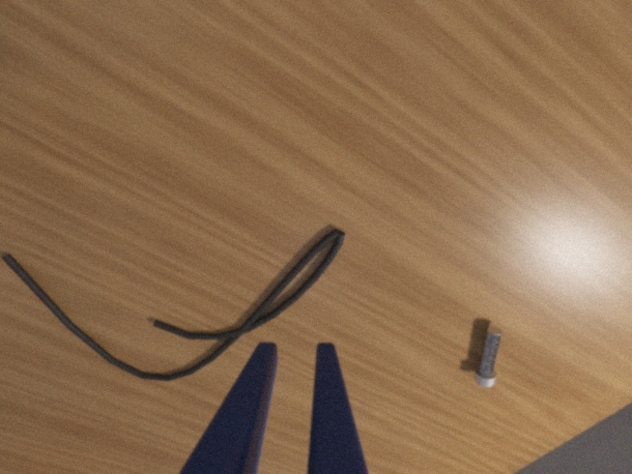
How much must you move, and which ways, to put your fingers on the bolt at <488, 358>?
Right: 12.4 centimetres / down: 10.4 centimetres / forward: 10.8 centimetres.
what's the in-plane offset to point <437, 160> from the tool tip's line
Right: 6.8 centimetres / up: 3.2 centimetres.
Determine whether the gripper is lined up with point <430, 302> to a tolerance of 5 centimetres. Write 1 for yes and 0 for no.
0
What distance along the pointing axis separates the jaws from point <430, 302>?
12.0 centimetres.
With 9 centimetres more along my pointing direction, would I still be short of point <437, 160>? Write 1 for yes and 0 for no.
1
